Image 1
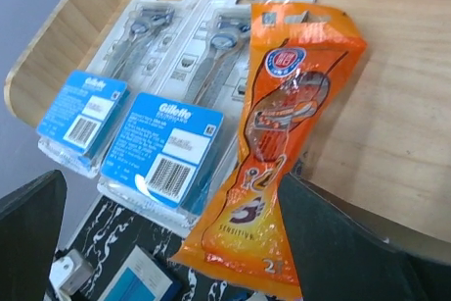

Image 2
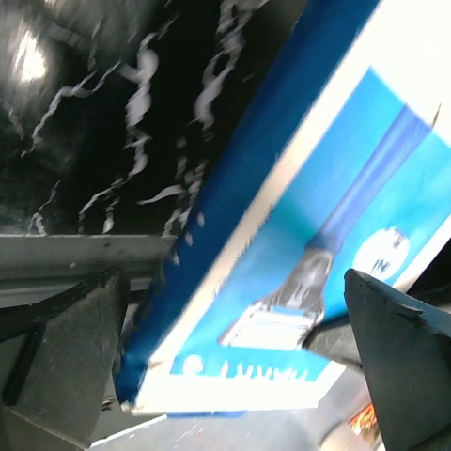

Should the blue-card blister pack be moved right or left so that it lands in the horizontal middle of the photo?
left
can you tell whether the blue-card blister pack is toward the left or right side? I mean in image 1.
left
